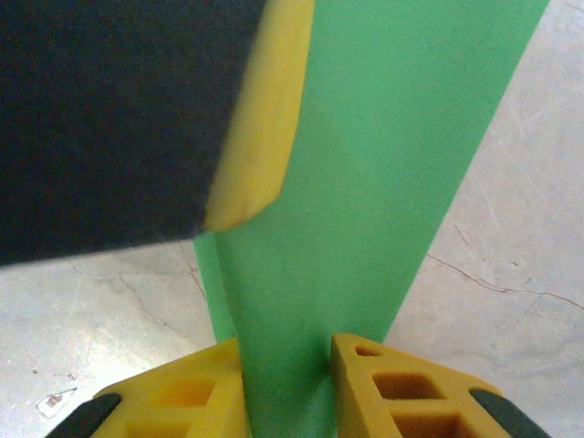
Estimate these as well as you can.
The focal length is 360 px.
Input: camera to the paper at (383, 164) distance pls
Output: 0.100 m
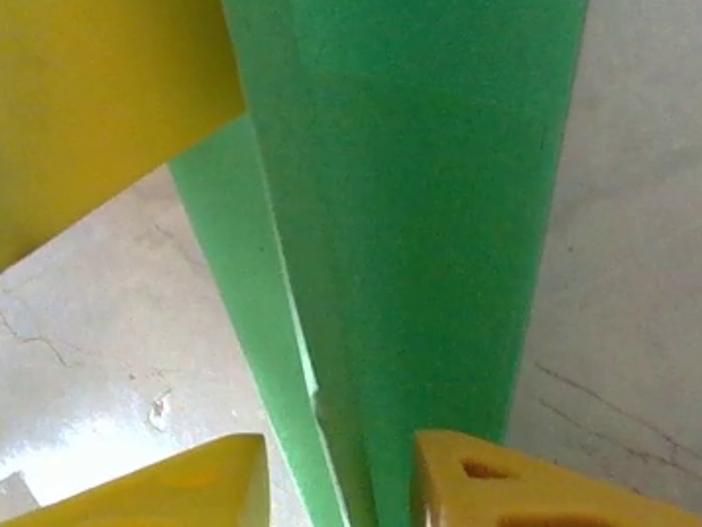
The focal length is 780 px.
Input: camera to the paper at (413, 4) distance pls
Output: 0.093 m
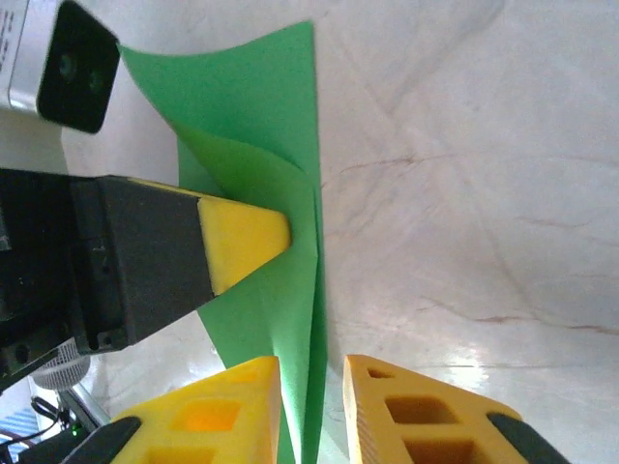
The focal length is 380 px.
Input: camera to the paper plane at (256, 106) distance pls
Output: 0.157 m
